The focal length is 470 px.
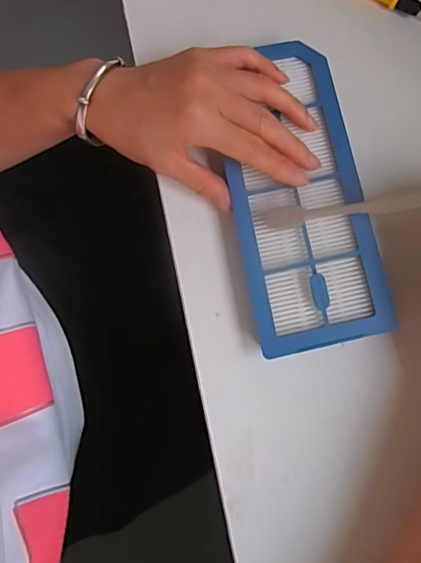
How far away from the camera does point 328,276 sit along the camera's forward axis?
30.8 centimetres

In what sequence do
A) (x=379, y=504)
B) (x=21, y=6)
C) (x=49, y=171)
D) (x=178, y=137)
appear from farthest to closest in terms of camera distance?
(x=21, y=6)
(x=49, y=171)
(x=379, y=504)
(x=178, y=137)

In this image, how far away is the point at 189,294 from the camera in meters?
0.334

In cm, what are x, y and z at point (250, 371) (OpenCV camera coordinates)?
(2.7, 5.4, 32.6)

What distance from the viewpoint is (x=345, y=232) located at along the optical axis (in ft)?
0.999

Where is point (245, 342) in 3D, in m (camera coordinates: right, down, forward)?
(0.024, 0.036, 0.324)

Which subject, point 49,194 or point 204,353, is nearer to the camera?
point 204,353

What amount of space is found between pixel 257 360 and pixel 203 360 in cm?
3.5

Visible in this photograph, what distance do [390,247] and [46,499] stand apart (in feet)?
0.829

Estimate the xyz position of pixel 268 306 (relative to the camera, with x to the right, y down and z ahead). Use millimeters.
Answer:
(38, 14, 315)

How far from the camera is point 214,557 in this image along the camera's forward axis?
23.31 inches

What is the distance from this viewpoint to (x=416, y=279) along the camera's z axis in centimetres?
30.2

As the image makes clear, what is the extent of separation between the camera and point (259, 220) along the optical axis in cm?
30.8

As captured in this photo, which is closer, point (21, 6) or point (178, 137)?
point (178, 137)

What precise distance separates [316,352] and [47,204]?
324 millimetres

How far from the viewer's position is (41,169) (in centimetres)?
47.4

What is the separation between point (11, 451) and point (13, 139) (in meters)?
0.197

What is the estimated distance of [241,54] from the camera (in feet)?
0.958

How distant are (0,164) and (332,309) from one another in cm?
28.6

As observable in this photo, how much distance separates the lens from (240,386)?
12.89 inches

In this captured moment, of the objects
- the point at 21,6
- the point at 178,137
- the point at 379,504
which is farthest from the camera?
the point at 21,6

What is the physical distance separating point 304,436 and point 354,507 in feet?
0.155

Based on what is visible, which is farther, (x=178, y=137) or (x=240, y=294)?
(x=240, y=294)
